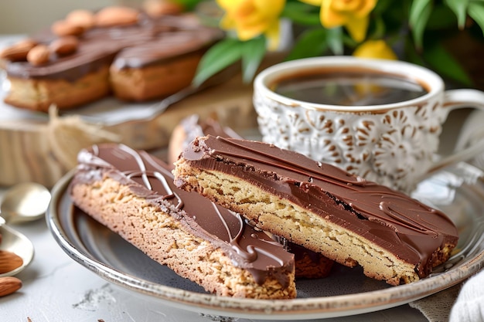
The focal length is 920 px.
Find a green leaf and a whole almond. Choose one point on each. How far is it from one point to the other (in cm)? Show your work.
Green leaf: pixel (218, 59), depth ≈ 50.4 cm
Whole almond: pixel (116, 16), depth ≈ 54.7 cm
Offset across the image ≈ 6.9 cm
Depth offset = 54.7 − 50.4 = 4.3 cm
Total distance = √(offset across the image² + depth offset²) = √(6.9² + 4.3²) = 8.1 cm
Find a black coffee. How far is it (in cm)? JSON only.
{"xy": [348, 88], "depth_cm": 42.2}
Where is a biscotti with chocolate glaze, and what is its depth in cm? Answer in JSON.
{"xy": [319, 208], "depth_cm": 34.8}
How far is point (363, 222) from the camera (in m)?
0.347
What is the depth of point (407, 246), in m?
0.347
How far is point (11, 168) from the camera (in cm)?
46.1
